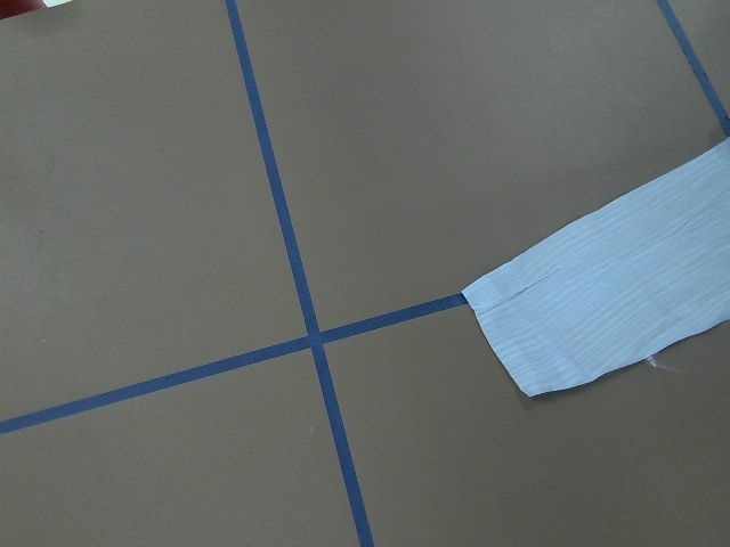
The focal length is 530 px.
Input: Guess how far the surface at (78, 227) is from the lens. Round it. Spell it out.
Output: Forty-seven centimetres.
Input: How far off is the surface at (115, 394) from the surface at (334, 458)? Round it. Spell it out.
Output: Eighteen centimetres.
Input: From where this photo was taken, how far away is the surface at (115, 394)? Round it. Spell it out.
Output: Forty-three centimetres.
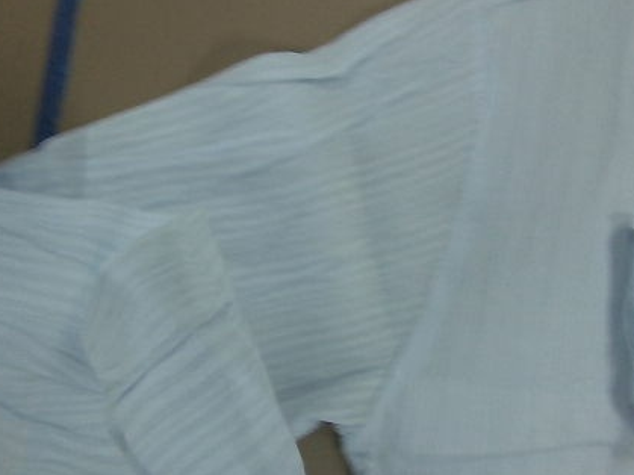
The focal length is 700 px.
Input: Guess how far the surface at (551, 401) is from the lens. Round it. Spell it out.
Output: Thirty-four centimetres.
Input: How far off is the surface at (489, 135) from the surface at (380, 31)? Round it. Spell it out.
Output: Seven centimetres.
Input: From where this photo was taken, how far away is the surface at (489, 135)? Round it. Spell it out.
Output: Thirty-five centimetres.
